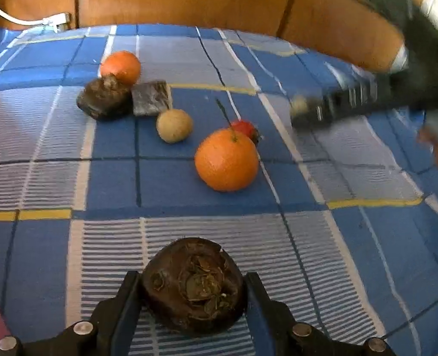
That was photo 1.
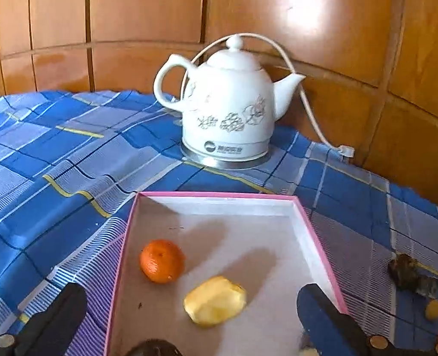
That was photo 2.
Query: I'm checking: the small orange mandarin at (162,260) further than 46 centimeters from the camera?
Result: No
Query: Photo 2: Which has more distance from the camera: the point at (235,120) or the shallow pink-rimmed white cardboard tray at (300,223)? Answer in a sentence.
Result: Comparing how far the shallow pink-rimmed white cardboard tray at (300,223) and the point at (235,120) are from the camera, the farther is the point at (235,120).
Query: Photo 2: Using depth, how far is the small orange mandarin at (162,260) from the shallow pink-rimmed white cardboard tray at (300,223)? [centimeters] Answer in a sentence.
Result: The actual distance between the small orange mandarin at (162,260) and the shallow pink-rimmed white cardboard tray at (300,223) is close to 16.0 centimeters.
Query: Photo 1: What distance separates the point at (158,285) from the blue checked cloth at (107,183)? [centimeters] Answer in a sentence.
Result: The distance separating the point at (158,285) and the blue checked cloth at (107,183) is roughly 8.7 centimeters.
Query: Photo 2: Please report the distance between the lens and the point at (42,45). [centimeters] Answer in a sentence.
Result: The estimated depth of the point at (42,45) from the camera is 72.3 centimeters.
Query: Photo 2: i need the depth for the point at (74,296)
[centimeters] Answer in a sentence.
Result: The point at (74,296) appears at a camera distance of 8.3 centimeters.
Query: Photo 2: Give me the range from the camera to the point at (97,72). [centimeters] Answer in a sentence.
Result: Measured from the camera, the point at (97,72) is 69.2 centimeters away.
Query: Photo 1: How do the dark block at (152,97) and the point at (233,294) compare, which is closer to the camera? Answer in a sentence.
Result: Measured from the camera, the closer of the dark block at (152,97) and the point at (233,294) is the point at (233,294).
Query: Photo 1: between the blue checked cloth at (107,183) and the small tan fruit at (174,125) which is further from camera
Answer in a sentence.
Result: Between the small tan fruit at (174,125) and the blue checked cloth at (107,183), the one that lies farther from the camera is the small tan fruit.
